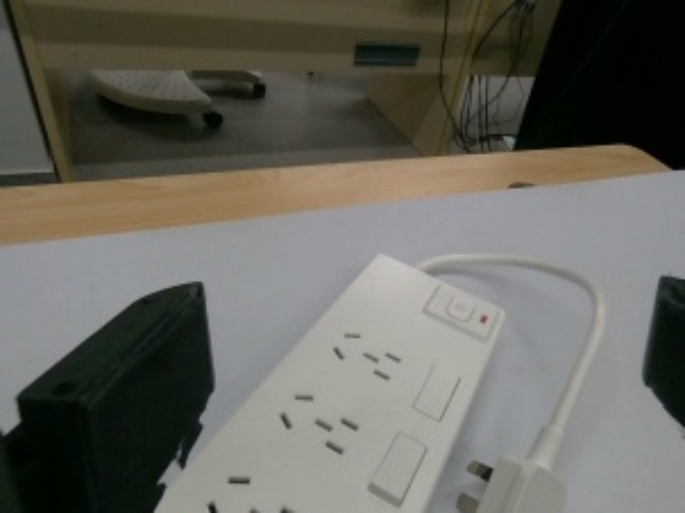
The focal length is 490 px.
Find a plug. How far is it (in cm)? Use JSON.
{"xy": [518, 511], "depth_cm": 18.2}
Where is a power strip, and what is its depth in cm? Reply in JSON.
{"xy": [314, 473], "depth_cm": 19.1}
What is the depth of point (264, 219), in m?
0.35
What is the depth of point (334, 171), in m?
0.46
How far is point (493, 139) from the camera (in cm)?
178.7
